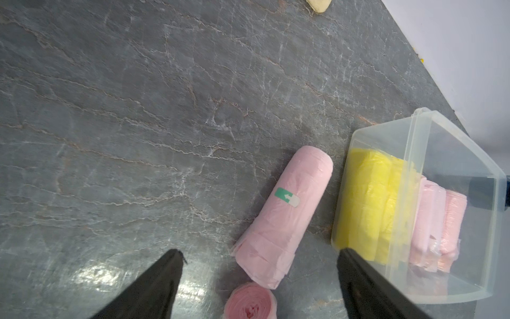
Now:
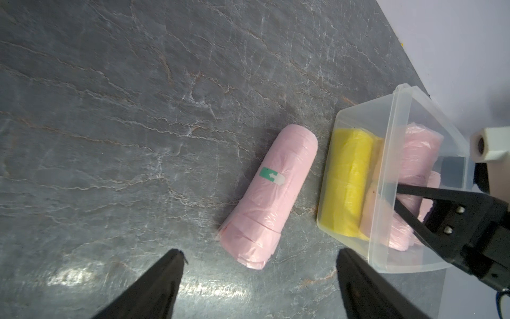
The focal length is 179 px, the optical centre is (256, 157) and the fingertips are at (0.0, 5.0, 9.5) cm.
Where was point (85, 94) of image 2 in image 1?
[124, 121]
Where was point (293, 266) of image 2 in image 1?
[306, 286]
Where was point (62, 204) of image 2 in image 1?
[100, 217]
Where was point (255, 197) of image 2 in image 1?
[270, 217]
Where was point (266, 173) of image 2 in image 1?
[281, 194]
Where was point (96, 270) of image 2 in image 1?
[124, 279]
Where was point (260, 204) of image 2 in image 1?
[275, 224]
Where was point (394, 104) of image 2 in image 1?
[413, 127]
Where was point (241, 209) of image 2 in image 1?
[257, 228]
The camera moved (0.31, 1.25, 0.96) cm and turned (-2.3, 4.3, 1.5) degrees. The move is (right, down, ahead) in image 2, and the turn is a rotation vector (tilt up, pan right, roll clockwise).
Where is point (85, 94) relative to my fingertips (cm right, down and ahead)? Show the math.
Same point in image 1: (124, 121)
Lens distortion: small, but non-square pixels can throw off triangulation
Estimated depth ≈ 13.7 cm
Right of the camera ≈ -13.1 cm
Down from the camera ≈ -4.5 cm
Offset = (right, down, depth) − fingertips = (-13.1, -4.5, 13.7) − (0.0, 5.0, 9.5) = (-13.1, -9.5, 4.2) cm
Between the fingers? no
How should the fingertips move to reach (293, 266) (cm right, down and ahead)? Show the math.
Same point in image 1: (306, 286)
Lens distortion: small
Corrected for the turn = (306, 286) rotated by (2.3, -4.3, -1.5) degrees = (294, 272)
Disparity in y = 272 − 266 = 6 px, too small to triangulate
Estimated depth ≈ 24.9 cm
Right of the camera ≈ 5.2 cm
Down from the camera ≈ 14.3 cm
Offset = (right, down, depth) − fingertips = (5.2, 14.3, 24.9) − (0.0, 5.0, 9.5) = (5.2, 9.3, 15.4) cm
Between the fingers? no
